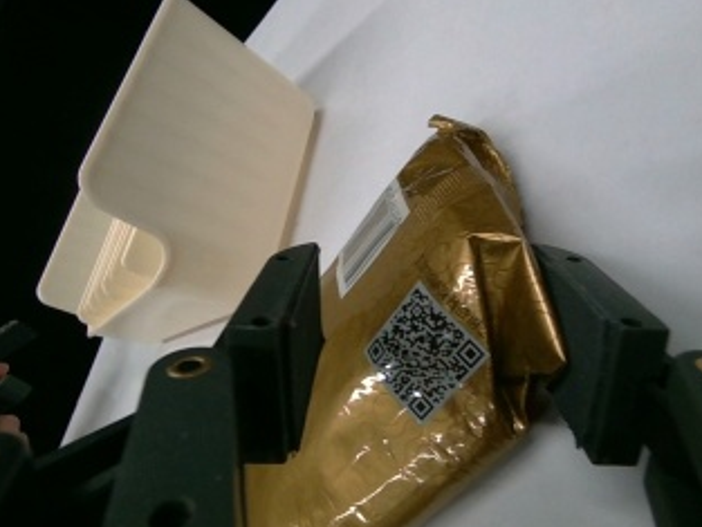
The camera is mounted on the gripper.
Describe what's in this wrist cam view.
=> A shiny gold foil package sits between two black gripper jaws, with a QR code and a barcode showing on it. To its left is a cream plastic container or holder with a curved cutout. Both are on a white surface, and the background past its edge is black.
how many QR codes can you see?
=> Just one
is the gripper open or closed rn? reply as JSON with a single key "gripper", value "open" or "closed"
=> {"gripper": "open"}
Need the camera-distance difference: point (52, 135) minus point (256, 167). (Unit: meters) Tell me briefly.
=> Roughly 0.948 m farther from the camera.
